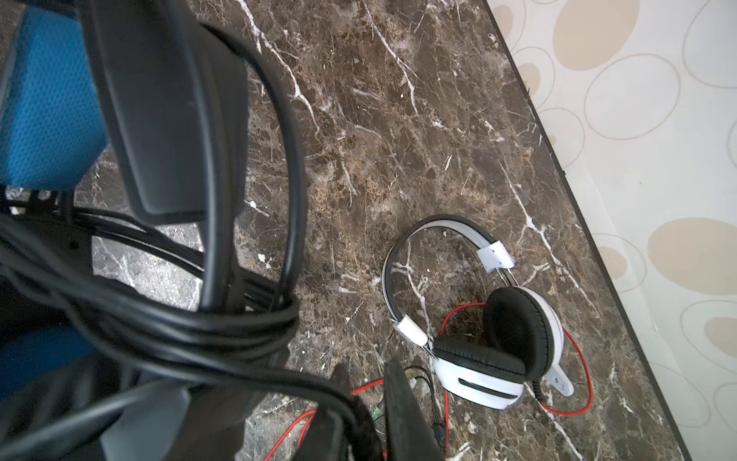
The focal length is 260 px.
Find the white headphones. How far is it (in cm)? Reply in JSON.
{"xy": [484, 373], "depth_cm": 25.9}
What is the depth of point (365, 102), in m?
0.380
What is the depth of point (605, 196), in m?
0.426
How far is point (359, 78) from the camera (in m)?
0.384
